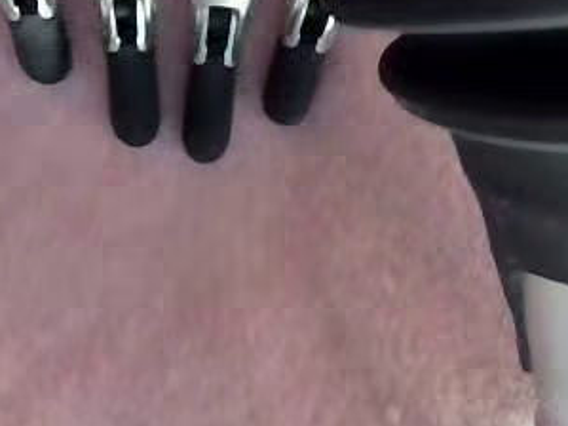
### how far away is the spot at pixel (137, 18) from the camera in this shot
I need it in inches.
4.8

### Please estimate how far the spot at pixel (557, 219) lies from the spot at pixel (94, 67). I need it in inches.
5.1

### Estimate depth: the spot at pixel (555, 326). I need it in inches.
3.3

